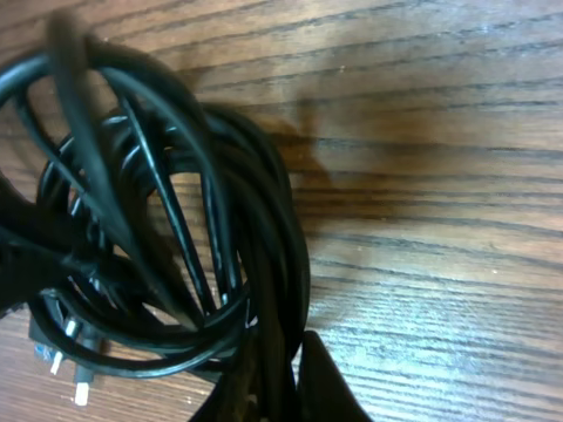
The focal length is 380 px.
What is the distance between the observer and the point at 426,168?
0.363 feet

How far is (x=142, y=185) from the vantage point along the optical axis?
121mm

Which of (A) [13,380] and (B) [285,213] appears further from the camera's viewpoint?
(A) [13,380]

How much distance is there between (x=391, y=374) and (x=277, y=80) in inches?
4.23

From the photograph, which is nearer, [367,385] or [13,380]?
[367,385]

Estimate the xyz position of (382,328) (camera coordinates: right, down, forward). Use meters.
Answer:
(0.035, 0.040, 0.130)

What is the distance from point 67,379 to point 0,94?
6.09 inches

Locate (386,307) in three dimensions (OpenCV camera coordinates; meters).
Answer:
(0.035, 0.033, 0.127)

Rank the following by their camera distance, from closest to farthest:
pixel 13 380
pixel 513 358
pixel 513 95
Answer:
pixel 513 95 → pixel 513 358 → pixel 13 380

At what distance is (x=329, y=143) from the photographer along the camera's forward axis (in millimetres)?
117

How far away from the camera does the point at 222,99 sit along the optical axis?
123 millimetres

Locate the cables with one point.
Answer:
(157, 223)

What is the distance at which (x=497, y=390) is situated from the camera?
4.85 inches

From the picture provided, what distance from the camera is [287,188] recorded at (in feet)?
0.39

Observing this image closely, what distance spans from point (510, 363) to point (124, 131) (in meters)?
0.14

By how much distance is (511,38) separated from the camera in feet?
0.31

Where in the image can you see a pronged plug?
(82, 376)

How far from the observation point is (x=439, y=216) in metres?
0.11

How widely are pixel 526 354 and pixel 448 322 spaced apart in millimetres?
25
